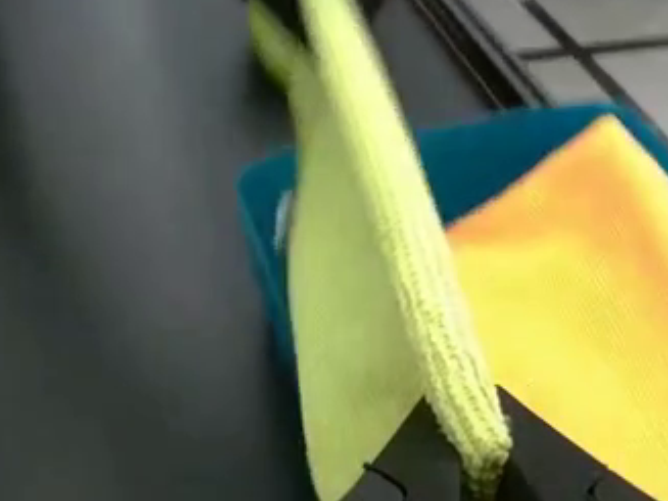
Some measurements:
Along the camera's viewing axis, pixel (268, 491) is 24.2cm out.
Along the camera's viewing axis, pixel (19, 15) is 44.5cm out.
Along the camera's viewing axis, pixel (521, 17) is 237.2cm out.
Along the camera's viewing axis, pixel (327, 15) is 13.7cm out.
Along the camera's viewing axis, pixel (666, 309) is 22.7cm out.
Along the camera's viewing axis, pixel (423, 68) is 44.2cm out.
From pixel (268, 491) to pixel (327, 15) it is 17.4cm.
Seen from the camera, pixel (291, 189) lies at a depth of 27.5cm.
